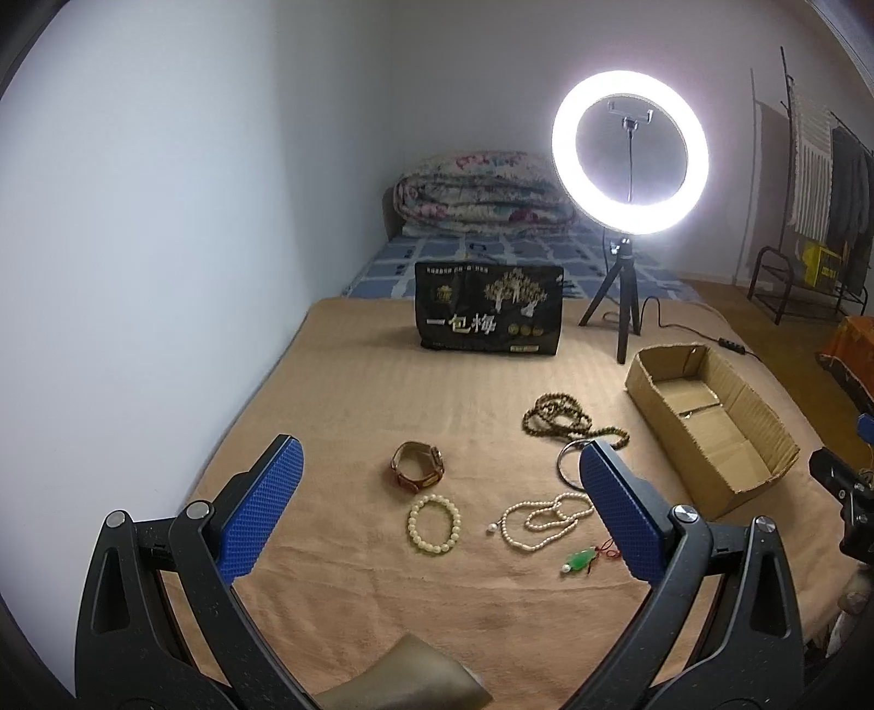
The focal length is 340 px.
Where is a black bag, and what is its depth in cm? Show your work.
Location: (468, 304)
Endpoints: (416, 303), (561, 311)
Size in the image = sqrt((561 - 416)^2 + (311 - 303)^2) = 145 px
Actual size ≈ 23.2 cm
Depth = focal length * actual size / size in the image = 340 * 23.2 / 145 = 54.4 cm
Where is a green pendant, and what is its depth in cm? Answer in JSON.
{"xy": [578, 560], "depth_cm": 24.8}
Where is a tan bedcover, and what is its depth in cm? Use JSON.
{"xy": [338, 583], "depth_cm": 24.4}
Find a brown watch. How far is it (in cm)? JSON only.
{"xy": [408, 449], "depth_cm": 37.4}
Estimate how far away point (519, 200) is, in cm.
114.8
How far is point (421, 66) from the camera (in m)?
1.178
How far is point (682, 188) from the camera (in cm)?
37.6
